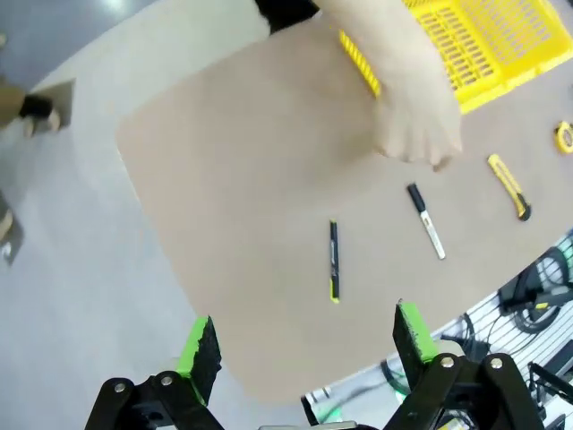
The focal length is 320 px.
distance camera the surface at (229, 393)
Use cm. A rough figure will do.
About 144 centimeters from the camera.
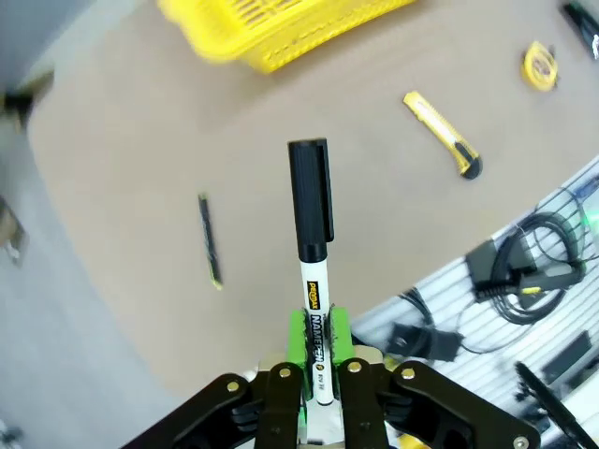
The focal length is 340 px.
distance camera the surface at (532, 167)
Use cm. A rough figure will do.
About 41 centimeters from the camera.
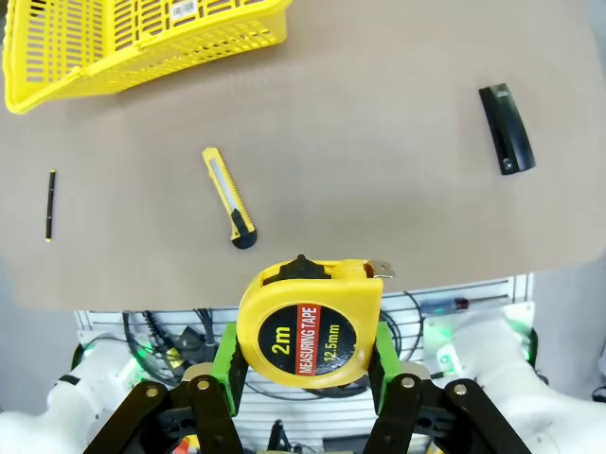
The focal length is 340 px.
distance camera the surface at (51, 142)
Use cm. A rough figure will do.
About 47 centimeters from the camera.
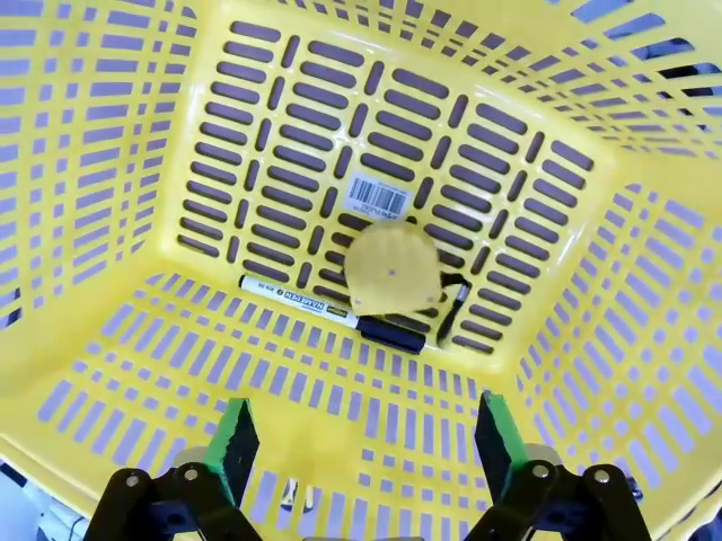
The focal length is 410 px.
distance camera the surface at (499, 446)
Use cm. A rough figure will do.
About 11 centimeters from the camera.
